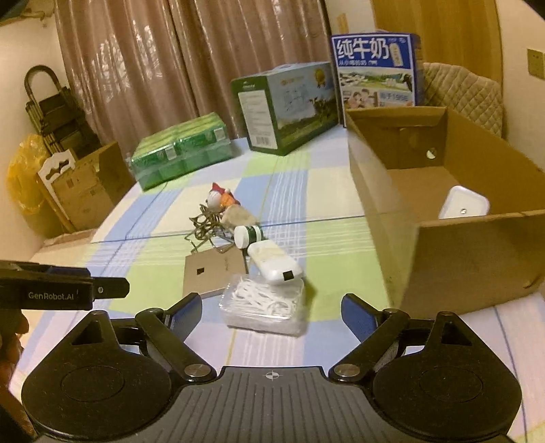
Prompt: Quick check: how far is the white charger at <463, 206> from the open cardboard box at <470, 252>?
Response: 16.4 cm

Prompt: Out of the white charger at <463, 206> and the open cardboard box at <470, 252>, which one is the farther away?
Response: the white charger

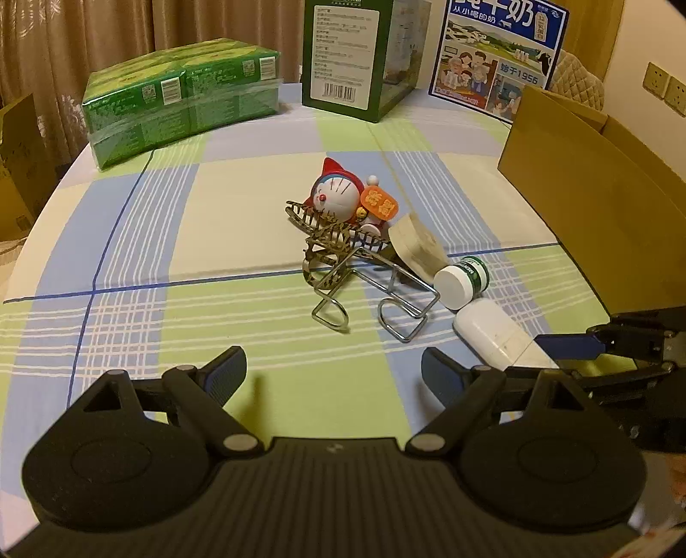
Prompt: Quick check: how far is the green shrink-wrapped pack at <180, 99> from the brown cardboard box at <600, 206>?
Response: 47.5 cm

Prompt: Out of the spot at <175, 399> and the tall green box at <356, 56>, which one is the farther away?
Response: the tall green box at <356, 56>

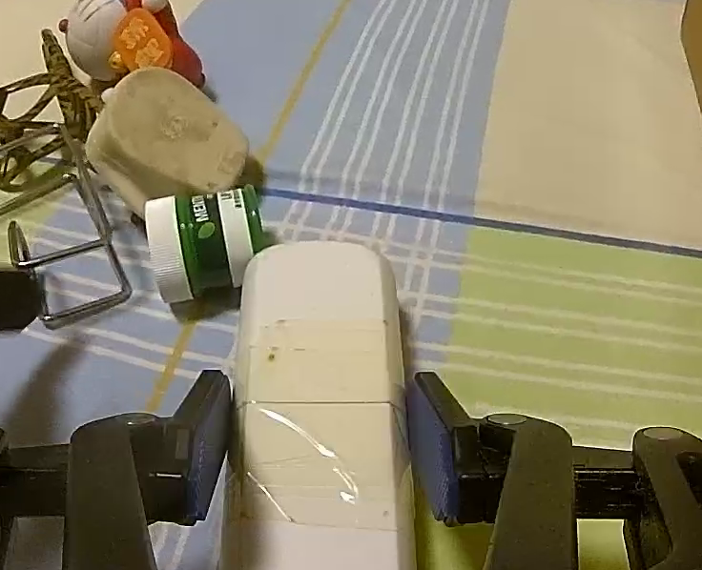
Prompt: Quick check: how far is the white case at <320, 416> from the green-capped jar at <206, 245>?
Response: 7.5 cm

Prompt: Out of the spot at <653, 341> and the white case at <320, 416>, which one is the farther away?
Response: the spot at <653, 341>

